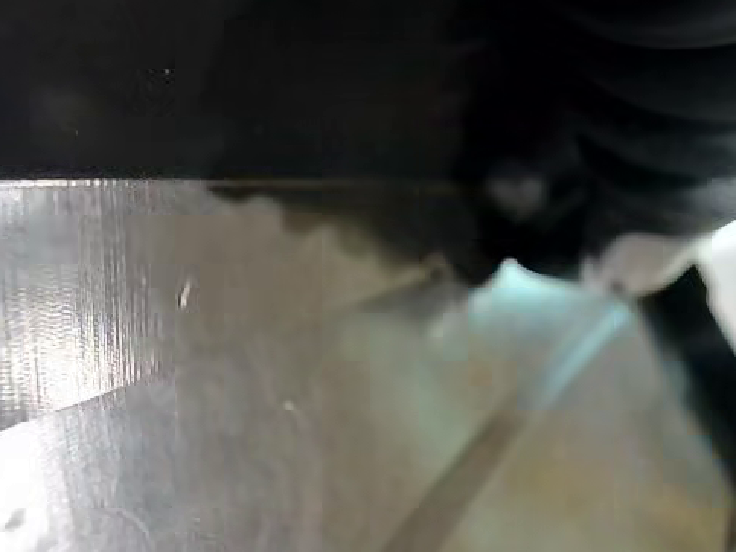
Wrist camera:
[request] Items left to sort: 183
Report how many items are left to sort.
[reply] 183 items
[request] Depth reading at pixel (x=9, y=295)?
[reply] It's about 0.053m away.
[request] Give me the range from the camera to pixel (x=180, y=22).
[reply] 0.059m.
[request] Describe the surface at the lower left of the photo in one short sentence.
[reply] It is a shiny, silver-grey surface that looks like scratched metal.
[request] Camera-wise, pixel (x=211, y=330) or pixel (x=14, y=113), which is closer?
[reply] Pixel (x=14, y=113) is nearer.
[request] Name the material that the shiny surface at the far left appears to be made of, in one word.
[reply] Metal
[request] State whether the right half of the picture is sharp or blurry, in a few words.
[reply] It is blurry.
[request] So how far away from us is the point at (x=140, y=44) in this picture?
[reply] Its depth is about 0.057m.
